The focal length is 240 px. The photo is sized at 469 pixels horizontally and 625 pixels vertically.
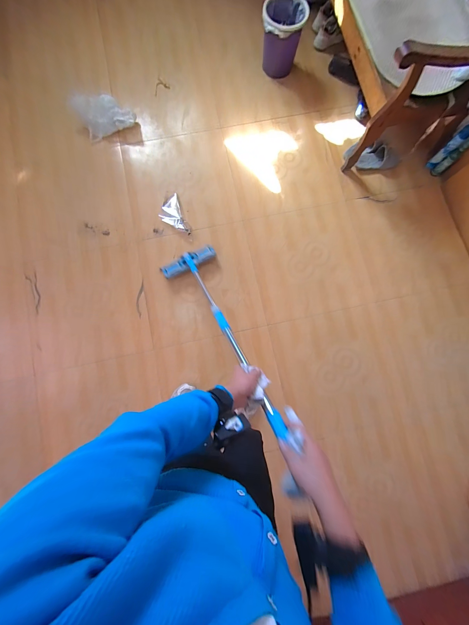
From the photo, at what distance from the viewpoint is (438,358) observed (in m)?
1.219

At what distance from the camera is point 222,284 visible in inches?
50.84

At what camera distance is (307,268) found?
4.271 ft

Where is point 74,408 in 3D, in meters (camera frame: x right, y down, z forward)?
(-0.772, 0.463, 1.161)

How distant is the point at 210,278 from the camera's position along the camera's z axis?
1299 mm

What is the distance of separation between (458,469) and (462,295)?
855 millimetres

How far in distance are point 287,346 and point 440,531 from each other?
1.085 meters

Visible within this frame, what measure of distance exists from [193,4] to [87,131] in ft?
3.602

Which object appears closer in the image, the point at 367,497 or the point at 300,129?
the point at 367,497

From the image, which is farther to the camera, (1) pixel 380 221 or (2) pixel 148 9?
(2) pixel 148 9

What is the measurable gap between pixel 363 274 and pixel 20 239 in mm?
1820

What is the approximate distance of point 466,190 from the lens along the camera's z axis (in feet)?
4.100

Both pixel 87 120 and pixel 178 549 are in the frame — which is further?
pixel 87 120

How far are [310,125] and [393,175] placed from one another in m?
0.558

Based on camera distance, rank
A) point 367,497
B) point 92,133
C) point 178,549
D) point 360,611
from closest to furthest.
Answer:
1. point 178,549
2. point 360,611
3. point 367,497
4. point 92,133

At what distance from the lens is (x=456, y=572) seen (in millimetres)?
1094

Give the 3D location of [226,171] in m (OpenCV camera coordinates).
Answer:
(-0.044, -0.812, 1.382)

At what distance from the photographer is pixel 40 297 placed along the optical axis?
4.119 feet

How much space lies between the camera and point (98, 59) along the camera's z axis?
1.404 meters

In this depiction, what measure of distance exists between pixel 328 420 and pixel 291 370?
0.297 m

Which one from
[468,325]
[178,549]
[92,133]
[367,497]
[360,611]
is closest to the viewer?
[178,549]

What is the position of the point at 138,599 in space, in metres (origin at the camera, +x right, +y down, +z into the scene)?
(-0.059, 0.176, 0.148)

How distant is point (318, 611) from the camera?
0.318 meters
